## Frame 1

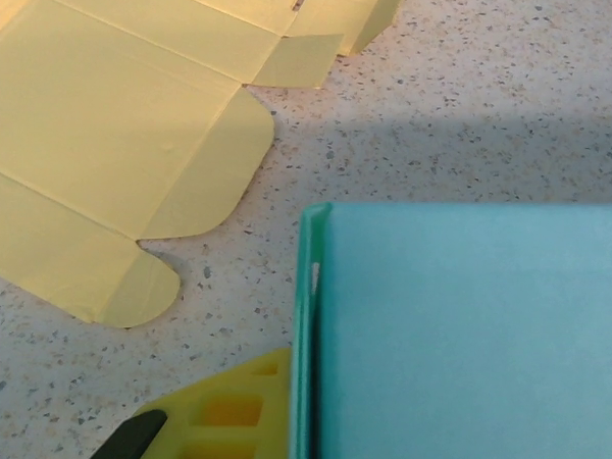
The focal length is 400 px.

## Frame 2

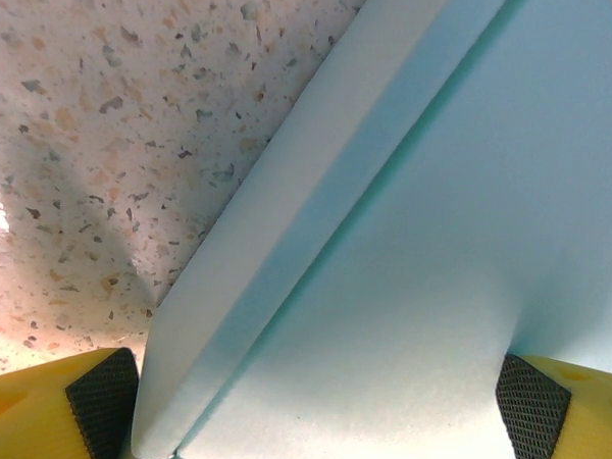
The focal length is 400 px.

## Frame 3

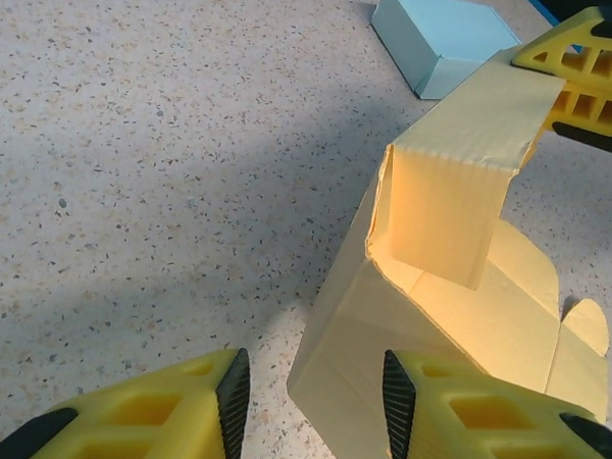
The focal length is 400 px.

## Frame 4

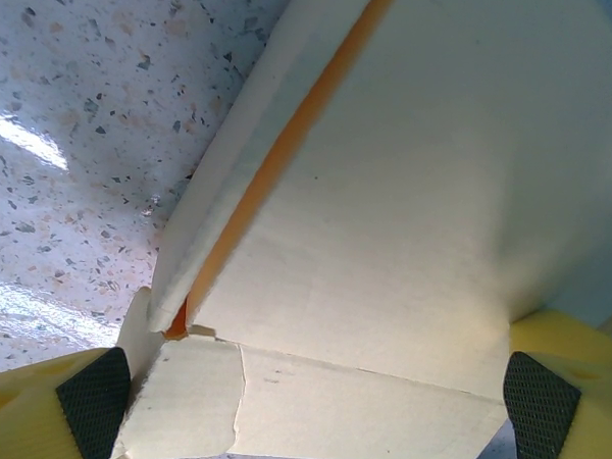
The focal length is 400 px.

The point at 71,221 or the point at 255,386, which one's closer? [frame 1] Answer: the point at 255,386
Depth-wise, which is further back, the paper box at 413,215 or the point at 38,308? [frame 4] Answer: the point at 38,308
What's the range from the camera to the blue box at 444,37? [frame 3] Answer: approximately 35.9 cm
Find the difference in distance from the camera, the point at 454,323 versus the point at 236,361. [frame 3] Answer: approximately 17.7 cm
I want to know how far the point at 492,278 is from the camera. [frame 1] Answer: approximately 5.6 cm
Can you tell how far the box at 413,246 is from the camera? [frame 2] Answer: approximately 6.9 cm
